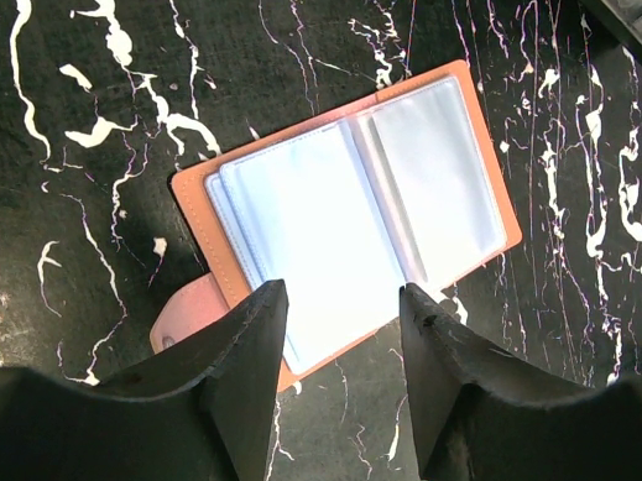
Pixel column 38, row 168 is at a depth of 7in.
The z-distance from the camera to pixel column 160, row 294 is 8in.
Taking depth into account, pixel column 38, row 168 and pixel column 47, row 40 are 2in apart.
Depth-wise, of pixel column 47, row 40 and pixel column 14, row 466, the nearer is pixel column 14, row 466.
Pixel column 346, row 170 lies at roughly 8in from the camera.
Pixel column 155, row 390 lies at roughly 3in from the camera.
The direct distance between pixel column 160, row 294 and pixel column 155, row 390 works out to 5in.
